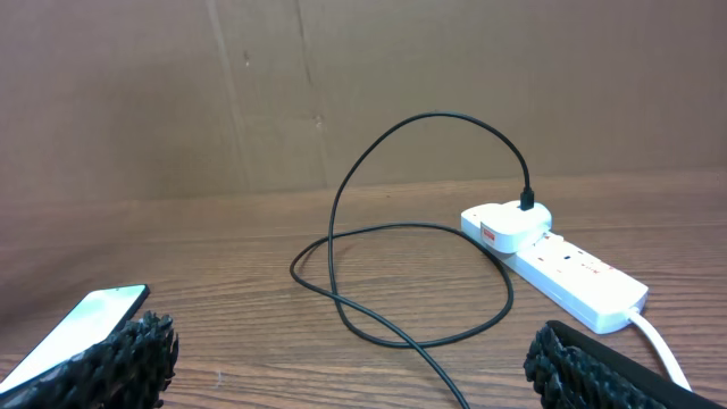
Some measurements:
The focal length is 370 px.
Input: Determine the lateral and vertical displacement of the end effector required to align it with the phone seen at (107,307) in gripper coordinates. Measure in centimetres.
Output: 28.4 cm left and 20.5 cm down
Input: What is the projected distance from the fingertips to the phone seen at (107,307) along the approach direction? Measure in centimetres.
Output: 24.9 cm
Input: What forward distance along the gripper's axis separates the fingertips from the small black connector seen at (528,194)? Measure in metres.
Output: 0.280 m
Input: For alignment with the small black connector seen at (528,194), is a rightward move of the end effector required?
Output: yes
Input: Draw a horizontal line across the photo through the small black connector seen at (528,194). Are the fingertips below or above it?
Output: below
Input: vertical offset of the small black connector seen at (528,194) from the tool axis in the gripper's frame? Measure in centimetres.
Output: 8.0 cm down
